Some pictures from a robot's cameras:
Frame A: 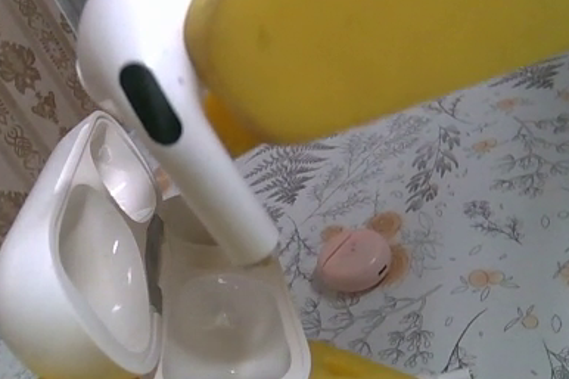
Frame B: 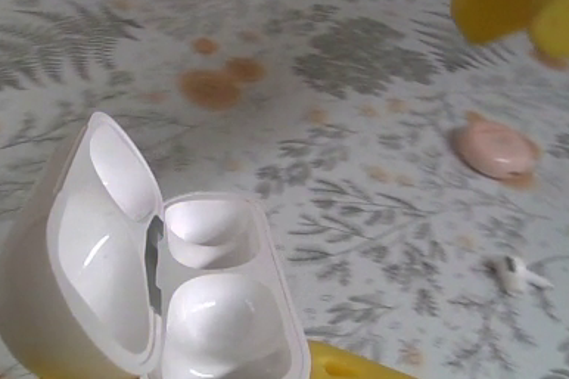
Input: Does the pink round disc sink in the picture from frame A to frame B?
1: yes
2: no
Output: 2
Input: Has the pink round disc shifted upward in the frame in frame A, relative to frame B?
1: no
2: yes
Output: 1
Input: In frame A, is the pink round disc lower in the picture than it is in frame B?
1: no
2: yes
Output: 2
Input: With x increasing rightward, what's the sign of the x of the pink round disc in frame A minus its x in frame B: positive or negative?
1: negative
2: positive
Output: 1
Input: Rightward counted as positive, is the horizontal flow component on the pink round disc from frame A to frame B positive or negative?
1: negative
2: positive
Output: 2
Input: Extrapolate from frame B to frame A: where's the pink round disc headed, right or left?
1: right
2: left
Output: 2
